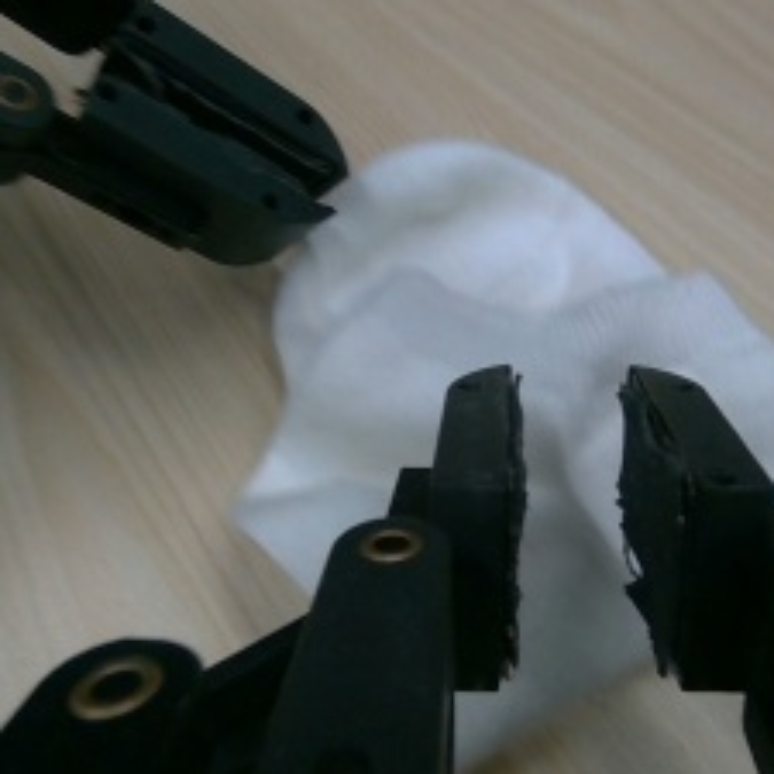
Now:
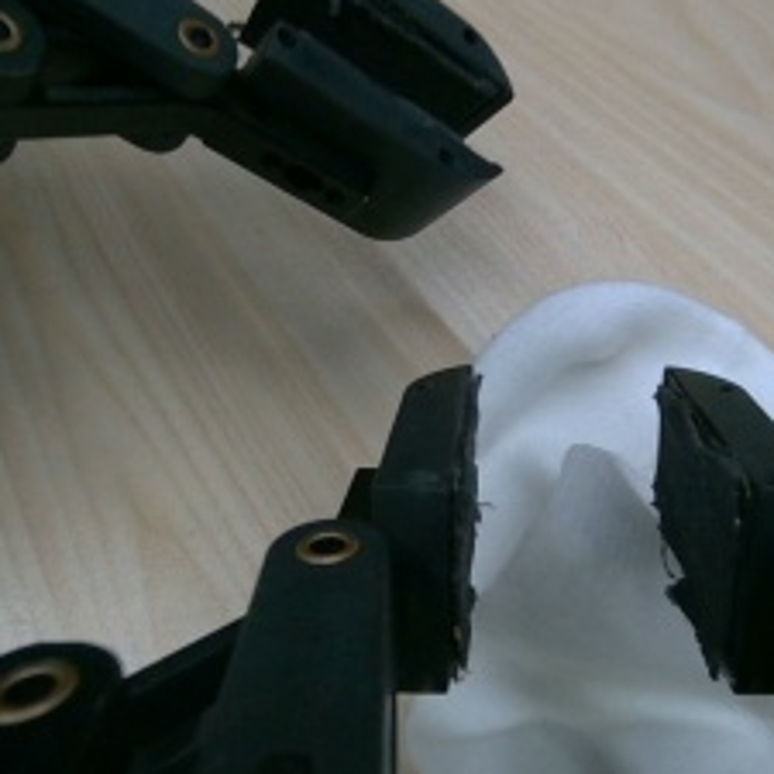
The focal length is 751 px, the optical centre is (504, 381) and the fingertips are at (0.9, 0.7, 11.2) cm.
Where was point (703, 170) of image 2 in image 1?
[559, 66]
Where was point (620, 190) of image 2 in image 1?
[478, 84]
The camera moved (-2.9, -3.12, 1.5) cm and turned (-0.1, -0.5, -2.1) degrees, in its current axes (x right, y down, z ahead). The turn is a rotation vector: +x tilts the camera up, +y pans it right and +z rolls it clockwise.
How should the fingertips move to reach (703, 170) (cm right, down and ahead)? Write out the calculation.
Match in image 1: (559, 66)
Lens distortion: small
Corrected for the turn = (559, 66) rotated by (0.1, 0.5, 2.1) degrees = (577, 67)
Shift in x = 577 - 703 = -126 px
Pixels from centre = 577 - 504 = 73 px
Depth = (focal length * move right - pixels from centre * move ahead) / shift = (751 * (-2.9) - 73 * 1.5) / (-126) = (-2177.9 - 109.5) / (-126) = -2287.4 / (-126) = 18.2 cm
Right of the camera = (x - centre x) * depth / focal length = (703 - 504) * 18.2 / 751 = 4.8 cm
Down from the camera = (y - centre y) * depth / focal length = (170 - 381) * 18.2 / 751 = -5.1 cm
Offset = (right, down, depth) - fingertips = (4.8, -5.1, 18.2) - (0.9, 0.7, 11.2) = (3.9, -5.8, 7.0) cm
Between the fingers? no
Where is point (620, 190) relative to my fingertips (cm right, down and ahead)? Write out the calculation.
Match in image 1: (478, 84)
Lens distortion: small
Corrected for the turn = (478, 84) rotated by (0.1, 0.5, 2.1) degrees = (495, 82)
Shift in x = 495 - 620 = -125 px
Pixels from centre = 495 - 504 = -9 px
Depth = (focal length * move right - pixels from centre * move ahead) / shift = (751 * (-2.9) - (-9) * 1.5) / (-125) = (-2177.9 - (-13.5)) / (-125) = -2164.4 / (-125) = 17.3 cm
Right of the camera = (x - centre x) * depth / focal length = (620 - 504) * 17.3 / 751 = 2.7 cm
Down from the camera = (y - centre y) * depth / focal length = (190 - 381) * 17.3 / 751 = -4.4 cm
Offset = (right, down, depth) - fingertips = (2.7, -4.4, 17.3) - (0.9, 0.7, 11.2) = (1.8, -5.1, 6.1) cm
Between the fingers? no
